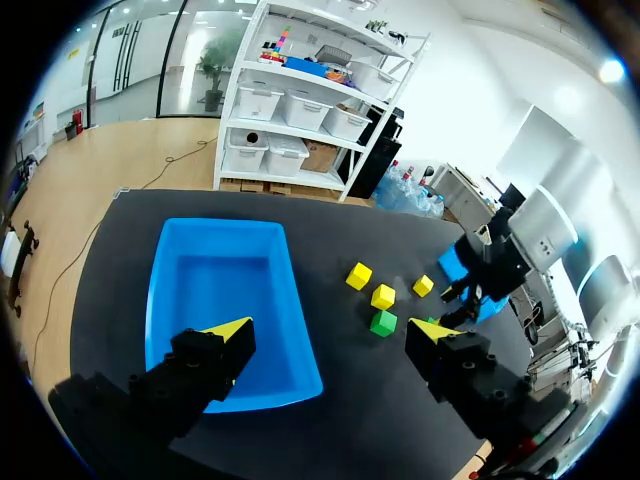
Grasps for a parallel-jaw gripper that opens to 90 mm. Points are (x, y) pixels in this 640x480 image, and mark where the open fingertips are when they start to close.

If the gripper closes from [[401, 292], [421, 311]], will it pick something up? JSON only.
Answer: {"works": false, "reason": "misses"}

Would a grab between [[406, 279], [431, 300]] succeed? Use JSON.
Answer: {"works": true}

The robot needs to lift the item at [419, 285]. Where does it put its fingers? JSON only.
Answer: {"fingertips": [[411, 281], [428, 295]]}

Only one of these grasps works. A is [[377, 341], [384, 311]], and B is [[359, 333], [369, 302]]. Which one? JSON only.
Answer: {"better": "A", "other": "misses"}

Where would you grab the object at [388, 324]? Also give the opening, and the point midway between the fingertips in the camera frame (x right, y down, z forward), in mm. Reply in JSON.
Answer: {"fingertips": [[362, 331], [397, 325]], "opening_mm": 75, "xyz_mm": [84, 137, 319]}

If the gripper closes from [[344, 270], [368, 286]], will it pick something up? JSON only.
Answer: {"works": true}

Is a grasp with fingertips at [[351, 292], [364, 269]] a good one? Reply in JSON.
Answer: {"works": true}

